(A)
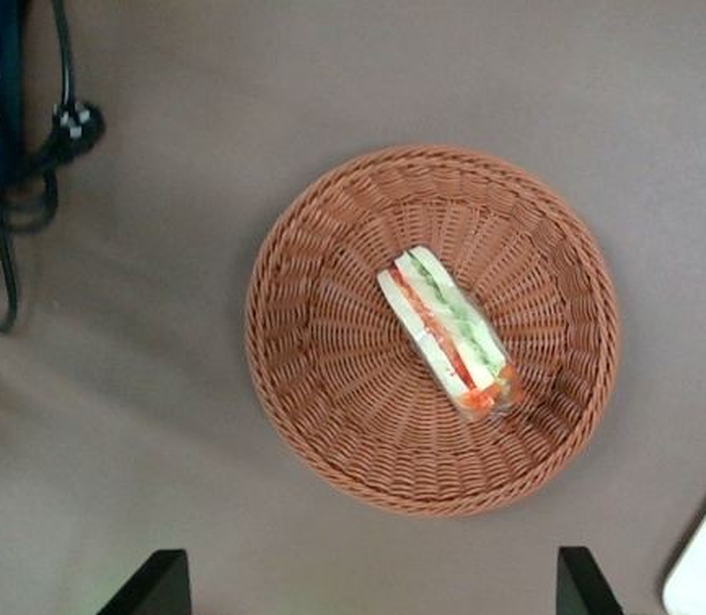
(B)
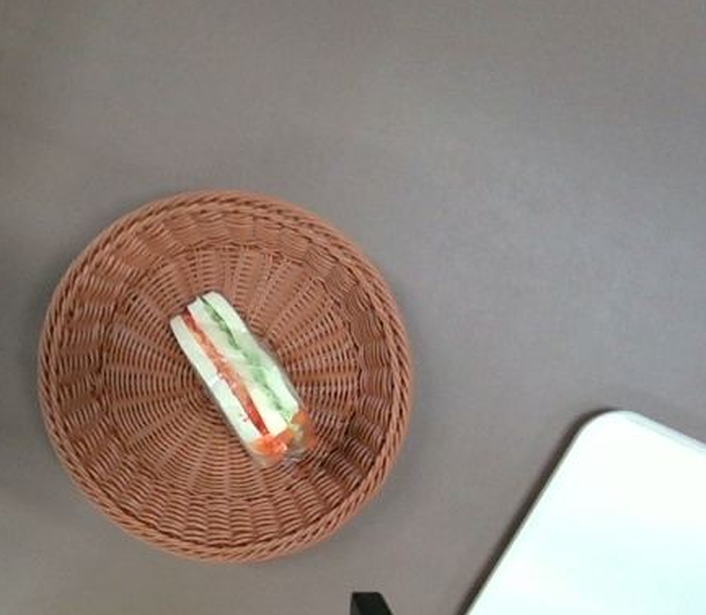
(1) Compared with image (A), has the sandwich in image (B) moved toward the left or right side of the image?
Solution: left
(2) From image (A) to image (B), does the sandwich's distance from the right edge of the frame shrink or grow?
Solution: grow
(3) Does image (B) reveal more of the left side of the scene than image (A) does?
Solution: no
